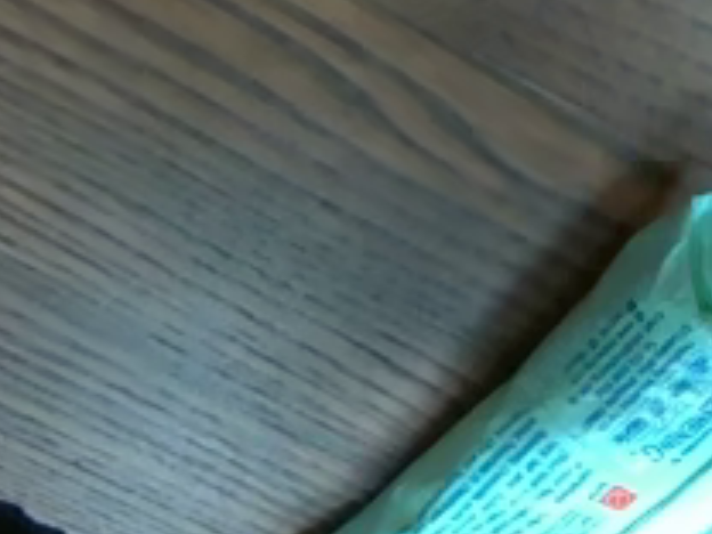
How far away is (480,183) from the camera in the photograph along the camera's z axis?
7.55 inches

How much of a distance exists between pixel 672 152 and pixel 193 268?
0.286ft

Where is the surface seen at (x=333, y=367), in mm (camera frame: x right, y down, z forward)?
(-3, 18, 211)

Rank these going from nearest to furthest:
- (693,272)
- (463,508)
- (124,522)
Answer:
(693,272) < (463,508) < (124,522)

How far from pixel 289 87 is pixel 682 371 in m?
0.081

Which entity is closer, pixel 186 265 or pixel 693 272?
pixel 693 272

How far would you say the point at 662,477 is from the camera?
175 mm

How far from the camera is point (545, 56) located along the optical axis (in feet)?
0.594

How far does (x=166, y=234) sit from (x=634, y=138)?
8.4 centimetres

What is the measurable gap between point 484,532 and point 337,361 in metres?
0.042

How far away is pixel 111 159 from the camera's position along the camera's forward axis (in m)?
0.203

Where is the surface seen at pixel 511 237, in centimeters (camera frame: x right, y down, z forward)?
(2.8, -0.5, 19.5)

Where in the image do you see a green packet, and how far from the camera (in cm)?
(634,501), 17.9 cm

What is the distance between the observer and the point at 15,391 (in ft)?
0.738

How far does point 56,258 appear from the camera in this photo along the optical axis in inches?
8.36

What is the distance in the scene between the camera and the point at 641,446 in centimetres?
17.3

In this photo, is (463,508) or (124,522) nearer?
(463,508)

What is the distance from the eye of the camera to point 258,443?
0.722 feet
